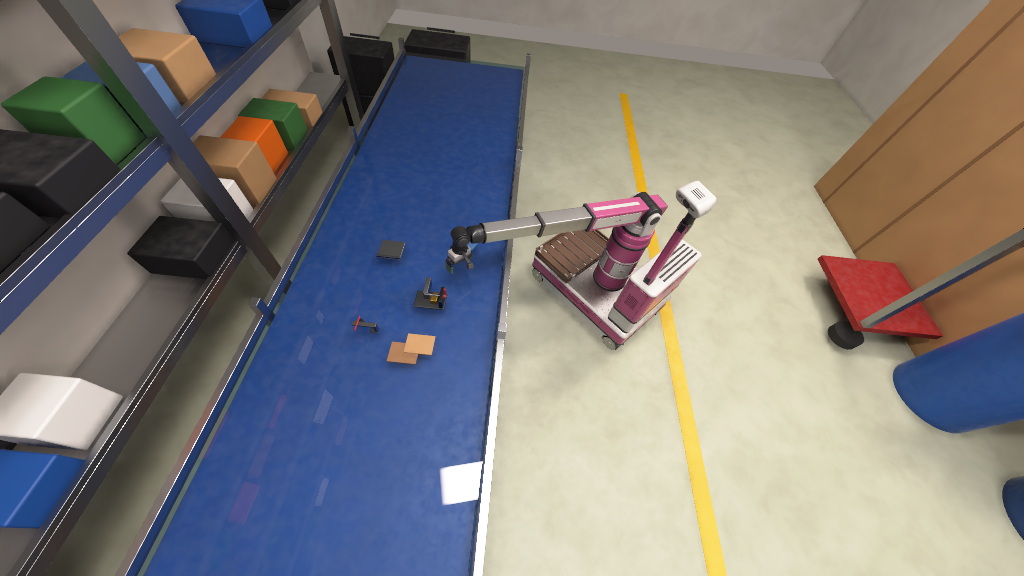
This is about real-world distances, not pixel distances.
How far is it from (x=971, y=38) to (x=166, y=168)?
5122 mm

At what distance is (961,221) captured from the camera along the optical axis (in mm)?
2527

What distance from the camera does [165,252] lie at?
168.9 cm

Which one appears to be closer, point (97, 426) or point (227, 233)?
point (97, 426)

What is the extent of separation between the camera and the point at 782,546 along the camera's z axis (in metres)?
1.96

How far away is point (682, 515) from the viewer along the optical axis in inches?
78.97

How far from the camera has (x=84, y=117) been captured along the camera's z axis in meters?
1.24

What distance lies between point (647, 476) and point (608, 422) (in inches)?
13.67

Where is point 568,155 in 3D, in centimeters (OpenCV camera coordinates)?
(57.4, -134.7, 374.3)

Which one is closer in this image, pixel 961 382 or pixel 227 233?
pixel 227 233

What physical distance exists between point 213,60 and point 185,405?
1863mm

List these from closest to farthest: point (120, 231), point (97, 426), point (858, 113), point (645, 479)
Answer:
1. point (97, 426)
2. point (120, 231)
3. point (645, 479)
4. point (858, 113)

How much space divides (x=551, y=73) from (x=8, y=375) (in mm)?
5086

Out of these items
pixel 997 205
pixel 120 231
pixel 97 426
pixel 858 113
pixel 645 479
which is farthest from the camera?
pixel 858 113

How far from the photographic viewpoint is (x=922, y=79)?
287.0 cm

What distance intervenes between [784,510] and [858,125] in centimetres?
499.5

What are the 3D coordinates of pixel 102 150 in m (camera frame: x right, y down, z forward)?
(-1.394, -0.468, 1.253)

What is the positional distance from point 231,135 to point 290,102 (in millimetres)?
449

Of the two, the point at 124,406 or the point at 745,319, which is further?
the point at 745,319

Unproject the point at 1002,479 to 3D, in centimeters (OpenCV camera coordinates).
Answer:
(301.5, 117.7, 226.3)

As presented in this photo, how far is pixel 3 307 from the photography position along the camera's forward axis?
3.402 ft

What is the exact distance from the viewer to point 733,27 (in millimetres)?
5283

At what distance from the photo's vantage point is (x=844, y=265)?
2.87 metres
